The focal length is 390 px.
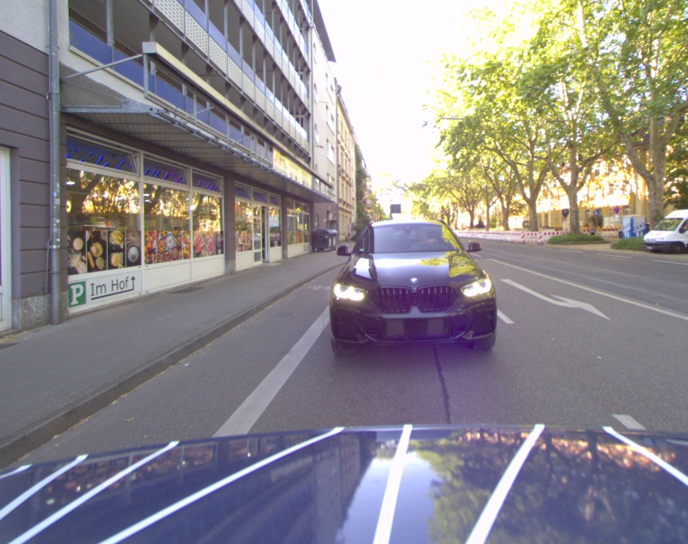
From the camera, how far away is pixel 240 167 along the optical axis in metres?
10.5

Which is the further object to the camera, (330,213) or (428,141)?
(428,141)

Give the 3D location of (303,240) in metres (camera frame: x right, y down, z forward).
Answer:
(-2.05, -1.87, 23.05)

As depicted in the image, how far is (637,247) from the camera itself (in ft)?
67.1

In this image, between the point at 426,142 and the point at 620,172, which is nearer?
the point at 620,172

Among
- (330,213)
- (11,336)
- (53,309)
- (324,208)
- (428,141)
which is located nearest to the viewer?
(11,336)

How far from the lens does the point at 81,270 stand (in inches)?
285

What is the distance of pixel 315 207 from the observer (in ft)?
83.2

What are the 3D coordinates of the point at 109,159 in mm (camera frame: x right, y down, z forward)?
(-4589, -2314, 8611)

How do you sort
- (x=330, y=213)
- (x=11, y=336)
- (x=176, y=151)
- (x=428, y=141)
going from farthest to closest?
(x=428, y=141) → (x=330, y=213) → (x=176, y=151) → (x=11, y=336)

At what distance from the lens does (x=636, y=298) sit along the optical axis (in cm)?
754

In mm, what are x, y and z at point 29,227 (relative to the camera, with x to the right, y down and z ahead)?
(-4197, -670, 6151)

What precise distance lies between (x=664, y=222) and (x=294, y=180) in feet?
65.5

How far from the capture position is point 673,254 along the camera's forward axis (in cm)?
1810

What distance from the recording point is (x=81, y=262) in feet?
23.8

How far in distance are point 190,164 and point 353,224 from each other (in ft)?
134

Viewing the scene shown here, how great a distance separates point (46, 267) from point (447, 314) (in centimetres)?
571

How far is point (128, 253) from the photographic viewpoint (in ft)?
27.4

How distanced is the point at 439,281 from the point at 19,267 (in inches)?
221

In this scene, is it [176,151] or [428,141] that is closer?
[176,151]

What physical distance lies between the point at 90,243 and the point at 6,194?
5.50 ft

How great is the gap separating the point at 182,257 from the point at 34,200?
4.21m

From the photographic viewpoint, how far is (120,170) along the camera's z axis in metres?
9.19
